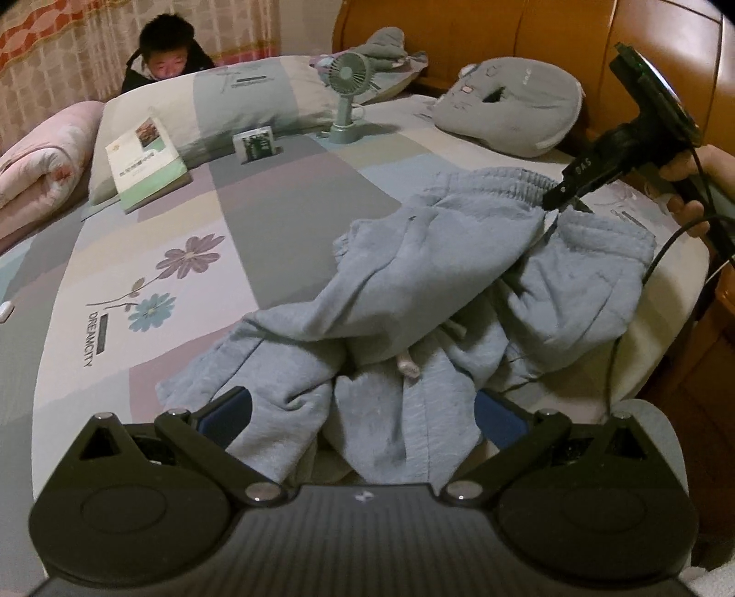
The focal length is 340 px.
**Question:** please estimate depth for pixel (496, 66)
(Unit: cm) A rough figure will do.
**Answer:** Around 62 cm.

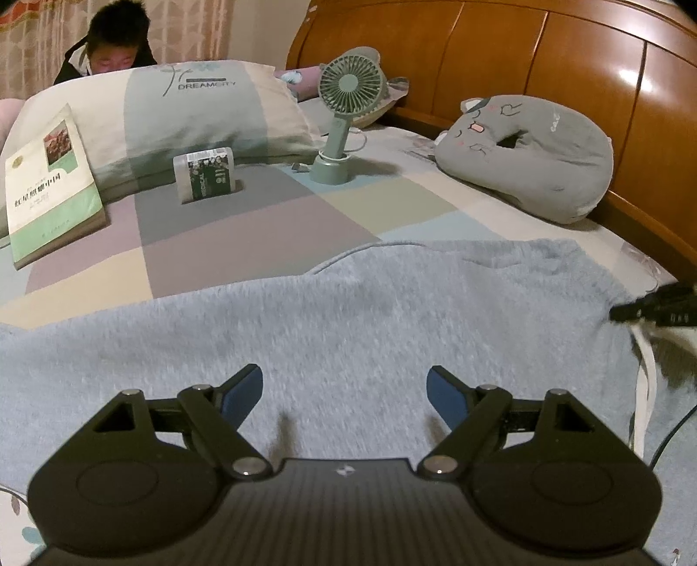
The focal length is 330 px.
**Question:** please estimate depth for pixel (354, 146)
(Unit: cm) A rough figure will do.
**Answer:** Around 64 cm.

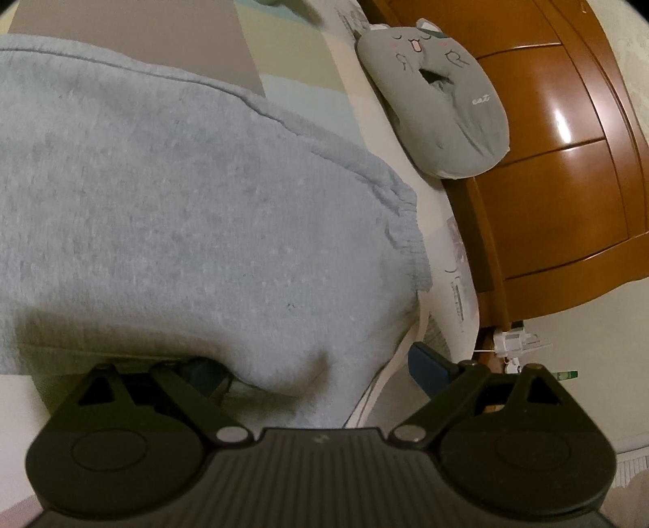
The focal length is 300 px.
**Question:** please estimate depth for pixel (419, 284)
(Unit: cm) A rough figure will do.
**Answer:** Around 37 cm.

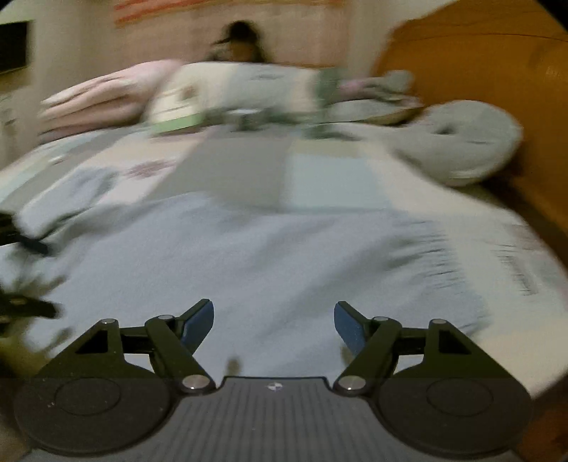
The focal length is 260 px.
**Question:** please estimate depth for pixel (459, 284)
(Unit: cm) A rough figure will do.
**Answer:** Around 19 cm.

